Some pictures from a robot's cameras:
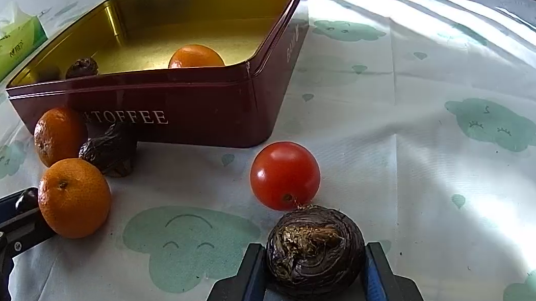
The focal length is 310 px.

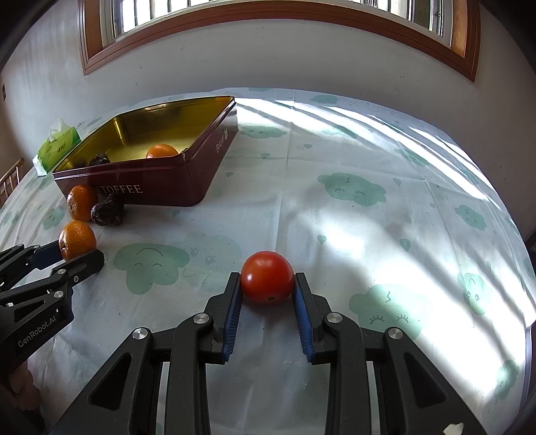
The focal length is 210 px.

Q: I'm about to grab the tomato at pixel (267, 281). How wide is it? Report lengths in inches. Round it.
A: About 1 inch across.
